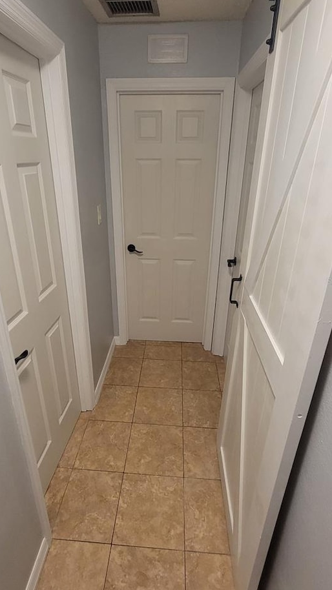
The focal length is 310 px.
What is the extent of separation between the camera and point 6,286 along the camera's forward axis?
112 cm

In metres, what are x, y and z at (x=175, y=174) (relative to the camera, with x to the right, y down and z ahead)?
(0.06, -0.86, 2.16)

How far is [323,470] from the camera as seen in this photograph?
75 centimetres

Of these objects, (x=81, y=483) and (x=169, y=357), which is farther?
(x=169, y=357)

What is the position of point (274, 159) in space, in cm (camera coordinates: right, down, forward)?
(36, -45, 102)

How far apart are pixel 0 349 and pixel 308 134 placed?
1.04 metres

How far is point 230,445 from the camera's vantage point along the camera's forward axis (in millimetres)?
1509

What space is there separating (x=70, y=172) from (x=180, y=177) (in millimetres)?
949

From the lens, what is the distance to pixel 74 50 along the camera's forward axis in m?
1.45

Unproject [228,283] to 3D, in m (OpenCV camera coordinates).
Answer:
(0.47, -0.10, 2.36)

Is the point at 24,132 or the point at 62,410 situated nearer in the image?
the point at 24,132

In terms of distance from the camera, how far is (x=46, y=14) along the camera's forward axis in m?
1.15

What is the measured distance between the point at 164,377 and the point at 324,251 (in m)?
1.91

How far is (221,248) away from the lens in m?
2.31

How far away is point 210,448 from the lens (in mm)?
1855

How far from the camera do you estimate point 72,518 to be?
4.89 ft

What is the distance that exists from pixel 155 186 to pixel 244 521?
195 centimetres

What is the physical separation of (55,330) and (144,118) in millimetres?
1512

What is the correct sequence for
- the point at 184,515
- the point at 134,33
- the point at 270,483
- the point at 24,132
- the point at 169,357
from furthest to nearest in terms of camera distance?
the point at 169,357, the point at 134,33, the point at 184,515, the point at 24,132, the point at 270,483

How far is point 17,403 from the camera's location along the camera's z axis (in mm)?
1046

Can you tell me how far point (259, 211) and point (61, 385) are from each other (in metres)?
1.36

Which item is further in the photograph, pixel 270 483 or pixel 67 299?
pixel 67 299

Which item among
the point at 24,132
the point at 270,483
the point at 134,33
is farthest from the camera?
the point at 134,33
